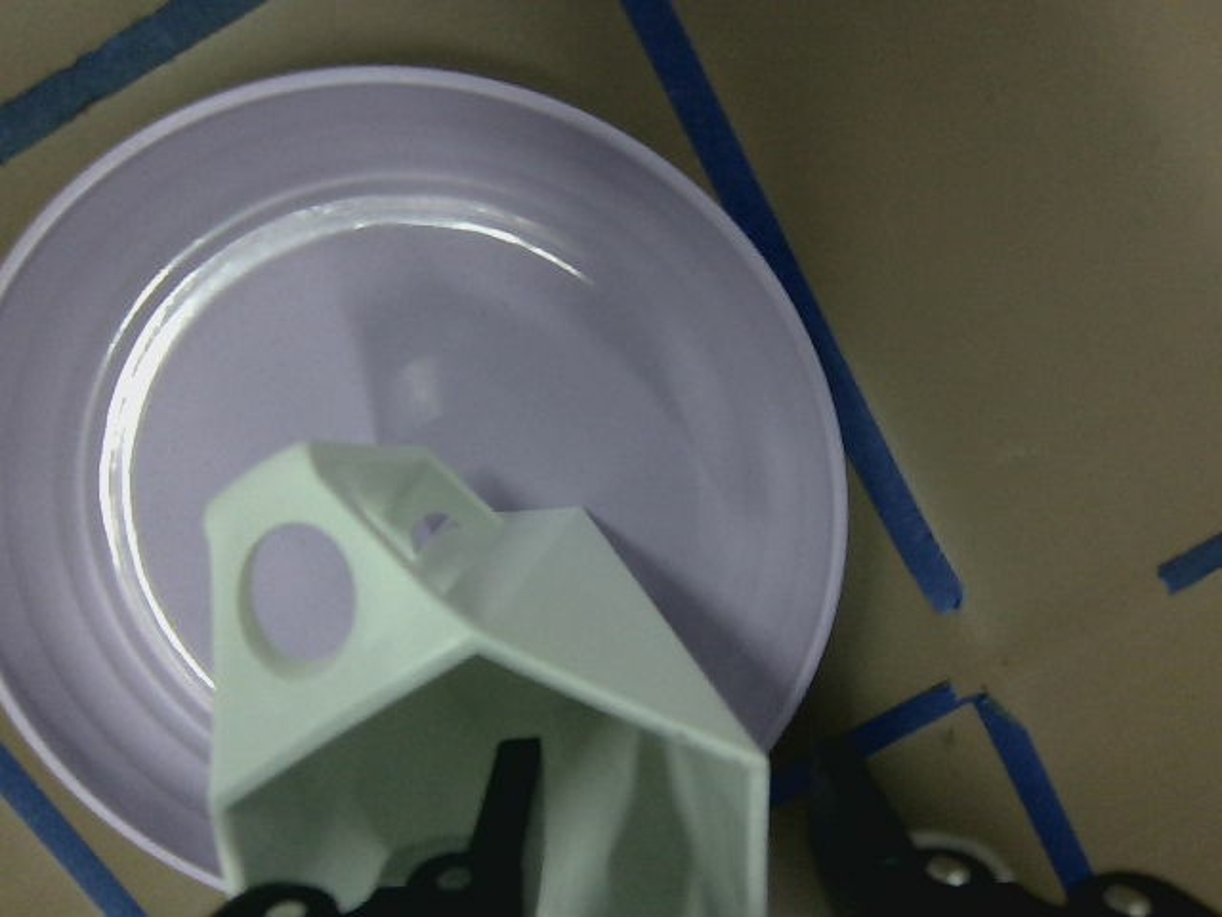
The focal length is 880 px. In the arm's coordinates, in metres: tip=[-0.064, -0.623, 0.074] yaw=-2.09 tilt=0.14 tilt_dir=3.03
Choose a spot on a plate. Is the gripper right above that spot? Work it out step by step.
Plate: at (443, 262)
Where the gripper would land: (684, 779)
Gap right in the picture ≈ -0.048 m
Gap up in the picture ≈ 0.090 m
Picture right, in the arm's axes = (cos(yaw), sin(yaw)) = (cos(-2.09), sin(-2.09)) = (-0.496, -0.868)
Picture up, in the arm's axes = (-sin(yaw), cos(yaw)) = (0.868, -0.496)
Move = gap right · picture right + gap up · picture up = -0.048 · (-0.496, -0.868) + 0.090 · (0.868, -0.496) = (0.102, -0.003) m
Target = tip + move = (-0.064, -0.623) + (0.102, -0.003) = (0.038, -0.626) m
Distance to move = √(0.102² + (-0.003)²) = 0.102 m
Lined up (within 0.02 m)? 0.102 ≥ 0.02, so no
